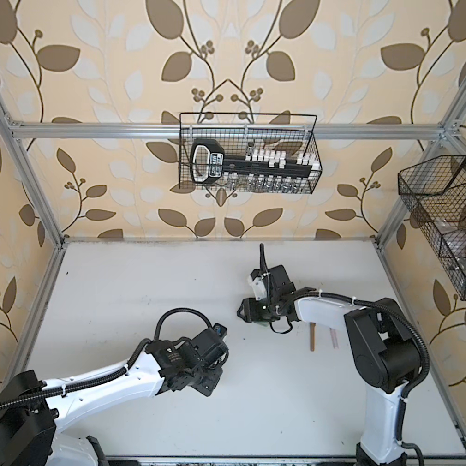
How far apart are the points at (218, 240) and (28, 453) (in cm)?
95.6
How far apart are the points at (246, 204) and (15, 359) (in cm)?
85.9
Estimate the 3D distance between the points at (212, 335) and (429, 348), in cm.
77.0
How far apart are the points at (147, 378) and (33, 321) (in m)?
0.69
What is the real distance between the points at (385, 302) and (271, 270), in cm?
29.0
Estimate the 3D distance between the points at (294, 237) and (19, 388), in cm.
104.5
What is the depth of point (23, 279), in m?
1.04
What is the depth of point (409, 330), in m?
0.50
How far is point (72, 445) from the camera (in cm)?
57.8
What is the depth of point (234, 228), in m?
1.23
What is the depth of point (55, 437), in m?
0.42
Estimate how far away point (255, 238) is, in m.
1.25
